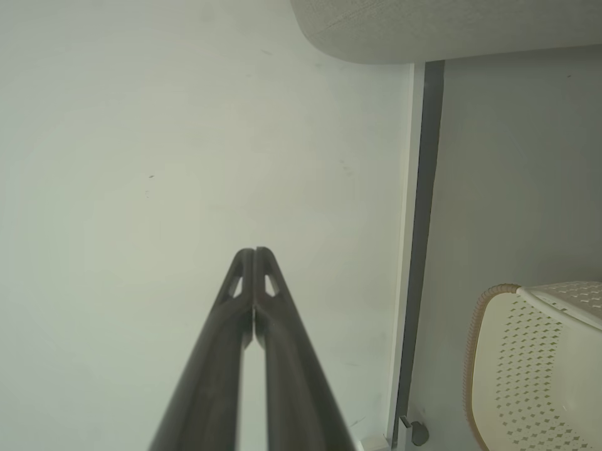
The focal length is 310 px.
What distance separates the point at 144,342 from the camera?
63.4cm

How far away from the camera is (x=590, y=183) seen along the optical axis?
40.0 cm

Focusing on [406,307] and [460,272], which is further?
[406,307]

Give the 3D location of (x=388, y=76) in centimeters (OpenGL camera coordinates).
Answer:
(16.0, 27.8, -61.0)

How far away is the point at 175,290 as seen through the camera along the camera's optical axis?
617 millimetres

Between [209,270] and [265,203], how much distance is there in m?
0.19

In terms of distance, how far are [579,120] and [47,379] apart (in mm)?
1036

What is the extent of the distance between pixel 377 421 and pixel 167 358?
665mm

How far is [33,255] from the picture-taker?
51.3 cm

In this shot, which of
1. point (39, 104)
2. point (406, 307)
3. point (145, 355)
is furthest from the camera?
point (406, 307)

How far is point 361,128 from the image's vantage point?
627 millimetres

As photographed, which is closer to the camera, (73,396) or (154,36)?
(154,36)

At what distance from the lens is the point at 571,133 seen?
413mm

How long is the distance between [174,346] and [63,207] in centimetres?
37.4

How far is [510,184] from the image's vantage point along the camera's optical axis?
496 mm

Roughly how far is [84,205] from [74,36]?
268 mm

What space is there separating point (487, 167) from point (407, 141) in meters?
0.17

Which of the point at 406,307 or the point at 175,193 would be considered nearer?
the point at 175,193

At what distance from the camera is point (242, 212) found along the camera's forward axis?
606 mm

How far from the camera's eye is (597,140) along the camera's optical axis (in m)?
0.39

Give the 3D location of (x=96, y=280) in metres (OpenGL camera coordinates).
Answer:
(-0.410, -0.109, -0.563)

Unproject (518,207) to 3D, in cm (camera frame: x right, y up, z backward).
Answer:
(32.2, 2.6, -48.9)

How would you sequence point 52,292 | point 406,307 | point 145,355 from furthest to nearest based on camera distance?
point 406,307 → point 145,355 → point 52,292
